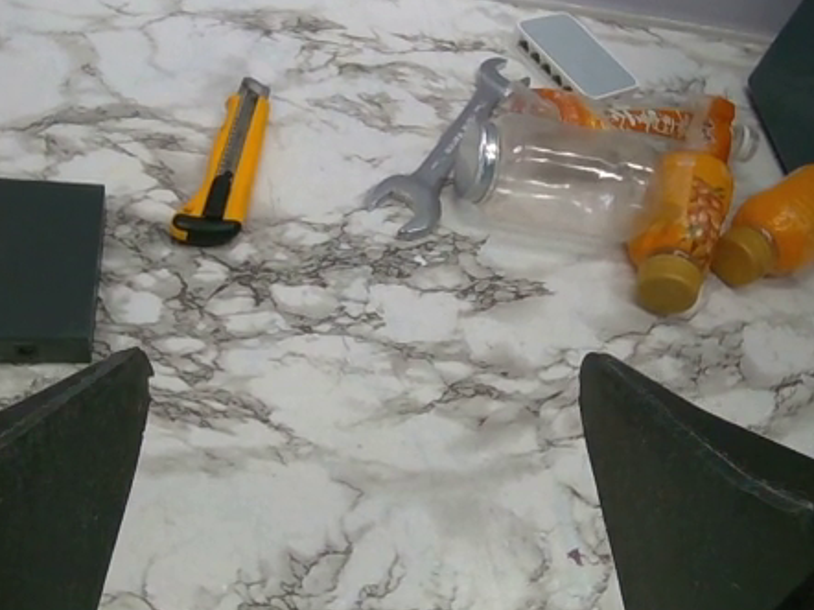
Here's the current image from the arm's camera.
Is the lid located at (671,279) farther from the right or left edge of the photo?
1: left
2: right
1
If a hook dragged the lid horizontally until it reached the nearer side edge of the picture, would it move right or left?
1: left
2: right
2
